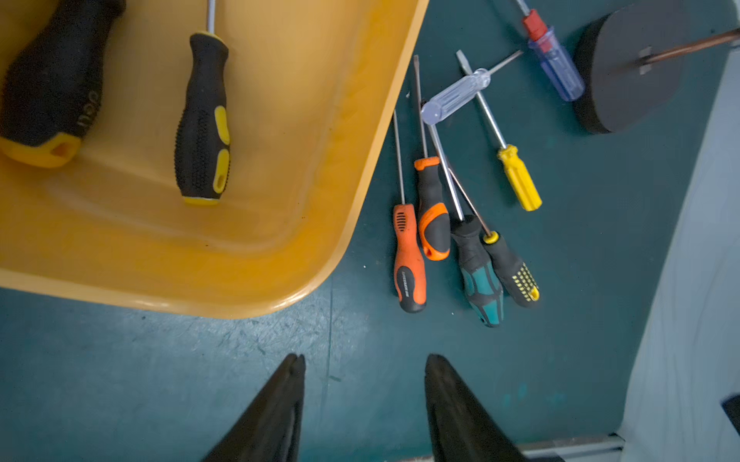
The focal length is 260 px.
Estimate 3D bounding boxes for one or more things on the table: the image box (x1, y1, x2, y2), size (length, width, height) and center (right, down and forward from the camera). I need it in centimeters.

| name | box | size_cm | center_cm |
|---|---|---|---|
| orange screwdriver | [393, 110, 427, 313] | [14.4, 2.2, 2.2] | [2.4, -1.3, 20.2] |
| black orange screwdriver | [413, 55, 450, 261] | [14.8, 2.3, 2.2] | [4.4, -5.3, 20.4] |

